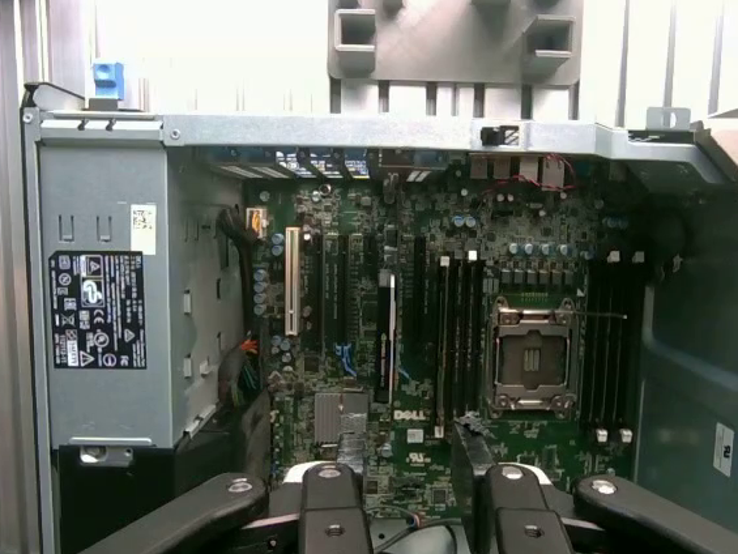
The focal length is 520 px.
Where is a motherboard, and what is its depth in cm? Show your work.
Pixel: (423, 305)
Opposite edges: (264, 359), (632, 315)
Size in pixels = √((632 - 264)² + (359 - 315)²) = 371 px
Real size ≈ 30.6 cm
Depth = focal length · real size / size in pixels = 520 · 30.6 / 371 = 42.9 cm
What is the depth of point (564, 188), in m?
0.409
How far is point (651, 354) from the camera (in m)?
0.416
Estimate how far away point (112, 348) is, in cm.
27.6
